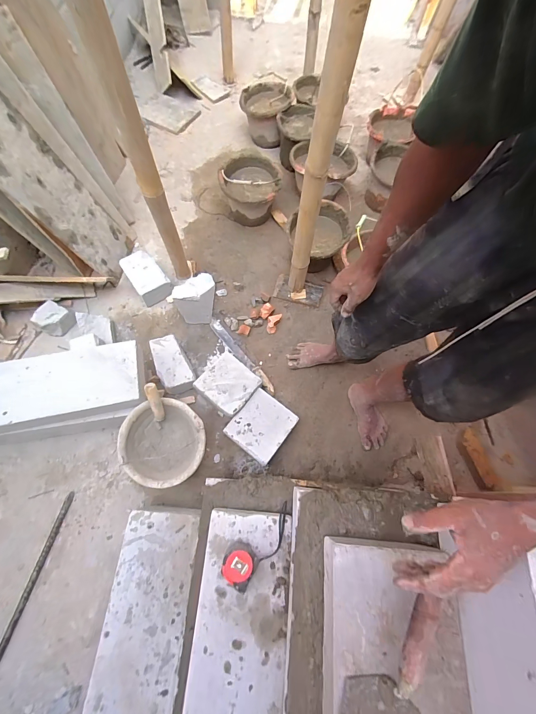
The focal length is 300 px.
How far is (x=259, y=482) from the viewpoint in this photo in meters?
0.853

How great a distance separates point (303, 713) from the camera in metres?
0.490

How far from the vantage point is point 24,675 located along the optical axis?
33.59 inches

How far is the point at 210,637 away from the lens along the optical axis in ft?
2.149

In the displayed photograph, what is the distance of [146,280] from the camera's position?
1.258 meters

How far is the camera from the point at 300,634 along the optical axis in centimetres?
52.9

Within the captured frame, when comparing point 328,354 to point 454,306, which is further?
point 328,354

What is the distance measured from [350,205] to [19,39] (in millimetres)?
1478

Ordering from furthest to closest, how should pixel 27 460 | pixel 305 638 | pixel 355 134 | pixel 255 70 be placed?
pixel 255 70
pixel 355 134
pixel 27 460
pixel 305 638

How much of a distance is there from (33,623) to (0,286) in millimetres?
1154

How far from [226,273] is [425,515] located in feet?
4.079

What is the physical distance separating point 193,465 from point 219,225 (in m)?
1.161

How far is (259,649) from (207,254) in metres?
1.398

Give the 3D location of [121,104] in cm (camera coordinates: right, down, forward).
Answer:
(-33.9, -58.7, 69.2)

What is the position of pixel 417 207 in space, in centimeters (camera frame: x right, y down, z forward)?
(22.3, -22.3, 44.4)

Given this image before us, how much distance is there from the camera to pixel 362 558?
0.497m

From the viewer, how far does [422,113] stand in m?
0.285

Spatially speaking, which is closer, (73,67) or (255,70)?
(73,67)

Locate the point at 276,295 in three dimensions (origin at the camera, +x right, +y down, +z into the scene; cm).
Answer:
(3.7, -28.1, 135.6)

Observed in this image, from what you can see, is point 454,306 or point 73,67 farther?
point 73,67

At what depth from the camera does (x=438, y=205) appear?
0.436 metres

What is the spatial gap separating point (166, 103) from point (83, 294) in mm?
1487

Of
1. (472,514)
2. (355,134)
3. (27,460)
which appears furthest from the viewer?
(355,134)
